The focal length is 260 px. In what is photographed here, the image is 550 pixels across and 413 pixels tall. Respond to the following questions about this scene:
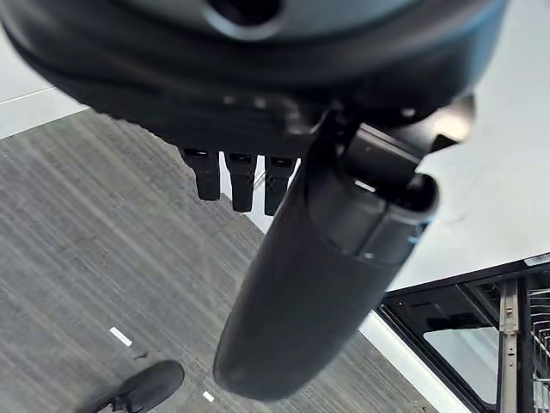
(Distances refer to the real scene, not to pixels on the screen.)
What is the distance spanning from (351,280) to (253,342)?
0.131ft

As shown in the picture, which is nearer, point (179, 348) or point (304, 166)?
point (304, 166)

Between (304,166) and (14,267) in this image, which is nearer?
(304,166)

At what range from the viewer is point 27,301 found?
1.732 ft

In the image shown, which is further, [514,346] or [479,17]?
[514,346]

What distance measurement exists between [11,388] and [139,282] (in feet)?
0.916

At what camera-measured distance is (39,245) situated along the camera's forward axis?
577mm

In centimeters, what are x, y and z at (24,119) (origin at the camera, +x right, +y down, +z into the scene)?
(-58.0, -21.5, 57.1)

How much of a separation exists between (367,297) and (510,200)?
48.8 centimetres

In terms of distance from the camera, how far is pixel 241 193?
0.157m

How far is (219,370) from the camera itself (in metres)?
0.099

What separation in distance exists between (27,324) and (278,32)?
742 mm

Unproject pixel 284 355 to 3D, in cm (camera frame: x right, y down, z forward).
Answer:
(-0.1, 4.2, 7.9)

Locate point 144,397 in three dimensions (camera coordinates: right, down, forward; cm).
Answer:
(-30.7, 39.3, 56.5)

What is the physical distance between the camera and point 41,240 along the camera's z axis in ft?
1.914

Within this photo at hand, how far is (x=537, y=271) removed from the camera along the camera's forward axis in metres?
0.473

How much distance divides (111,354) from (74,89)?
0.696m

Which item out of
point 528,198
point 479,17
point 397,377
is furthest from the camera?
point 397,377

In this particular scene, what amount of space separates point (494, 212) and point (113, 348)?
0.798 meters

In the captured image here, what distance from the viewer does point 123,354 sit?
22.71 inches

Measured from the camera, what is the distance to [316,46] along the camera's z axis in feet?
0.135

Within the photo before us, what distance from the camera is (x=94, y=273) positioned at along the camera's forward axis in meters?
0.604

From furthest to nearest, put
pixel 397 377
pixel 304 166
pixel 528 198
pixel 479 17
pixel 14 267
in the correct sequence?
pixel 397 377
pixel 14 267
pixel 528 198
pixel 304 166
pixel 479 17
